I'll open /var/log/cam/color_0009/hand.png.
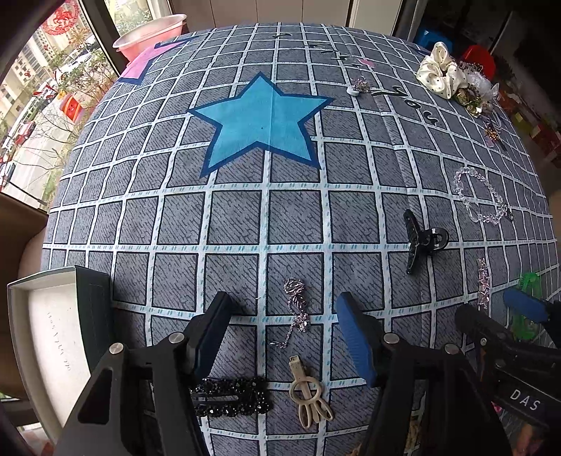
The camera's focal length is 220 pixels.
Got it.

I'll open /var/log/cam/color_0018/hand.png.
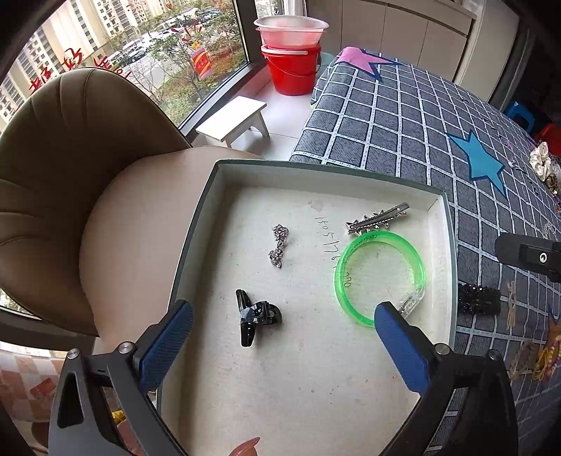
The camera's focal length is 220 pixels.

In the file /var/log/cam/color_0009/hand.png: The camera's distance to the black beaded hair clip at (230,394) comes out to 11 centimetres.
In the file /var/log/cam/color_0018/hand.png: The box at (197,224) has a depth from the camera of 16 centimetres.
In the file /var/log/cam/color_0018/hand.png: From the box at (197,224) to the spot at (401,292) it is 17 centimetres.
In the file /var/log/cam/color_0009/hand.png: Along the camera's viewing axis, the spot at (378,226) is 14 centimetres out.
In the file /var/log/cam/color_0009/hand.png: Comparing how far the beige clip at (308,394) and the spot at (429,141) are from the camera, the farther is the spot at (429,141).
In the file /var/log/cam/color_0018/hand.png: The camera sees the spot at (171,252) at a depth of 32 centimetres.
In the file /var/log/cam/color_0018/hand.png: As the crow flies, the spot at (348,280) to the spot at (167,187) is 38 centimetres.
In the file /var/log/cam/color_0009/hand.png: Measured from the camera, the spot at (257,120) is 16 centimetres away.
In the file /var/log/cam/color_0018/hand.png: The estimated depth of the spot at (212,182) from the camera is 18 centimetres.
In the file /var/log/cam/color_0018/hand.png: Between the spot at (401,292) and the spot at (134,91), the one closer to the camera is the spot at (401,292).
